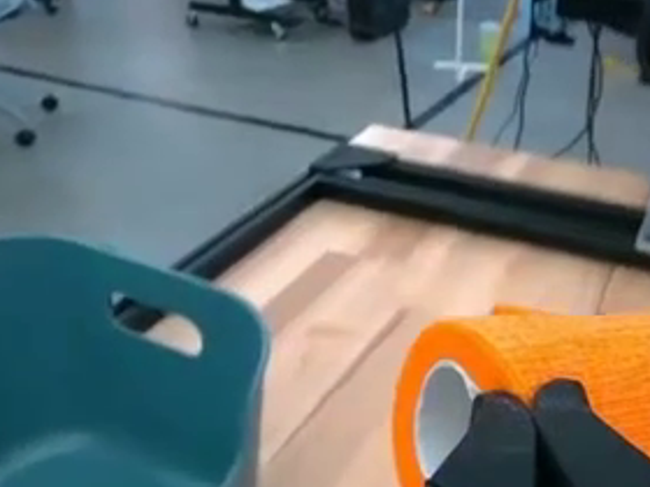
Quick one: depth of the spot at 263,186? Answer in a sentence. The photo places the spot at 263,186 at a depth of 2767 millimetres.
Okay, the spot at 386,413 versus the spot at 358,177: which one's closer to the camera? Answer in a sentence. From the camera's viewpoint, the closer of the spot at 386,413 and the spot at 358,177 is the spot at 386,413.
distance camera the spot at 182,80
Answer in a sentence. The estimated depth of the spot at 182,80 from the camera is 3809 millimetres.
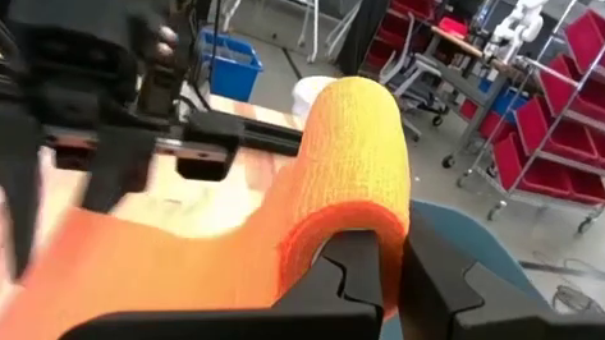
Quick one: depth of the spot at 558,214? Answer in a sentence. The photo places the spot at 558,214 at a depth of 3493 millimetres.
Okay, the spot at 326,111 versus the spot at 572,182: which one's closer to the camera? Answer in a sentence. From the camera's viewpoint, the closer of the spot at 326,111 and the spot at 572,182 is the spot at 326,111.
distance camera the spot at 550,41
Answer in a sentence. The estimated depth of the spot at 550,41 from the camera is 2850 millimetres.
